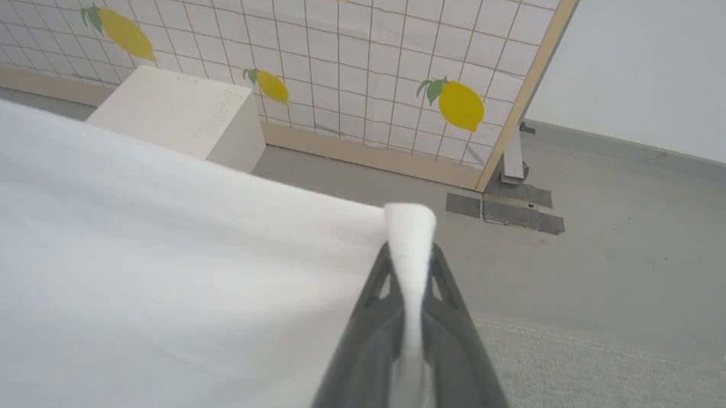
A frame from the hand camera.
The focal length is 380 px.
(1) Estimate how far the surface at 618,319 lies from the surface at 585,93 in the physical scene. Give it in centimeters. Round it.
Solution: ~45 centimetres
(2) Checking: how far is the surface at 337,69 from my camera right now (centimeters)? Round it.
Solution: About 64 centimetres from the camera.
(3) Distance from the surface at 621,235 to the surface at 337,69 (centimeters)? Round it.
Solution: 64 centimetres
